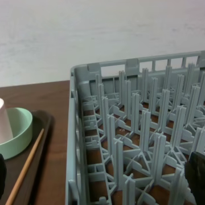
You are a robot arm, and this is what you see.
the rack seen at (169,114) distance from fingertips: 31.1 centimeters
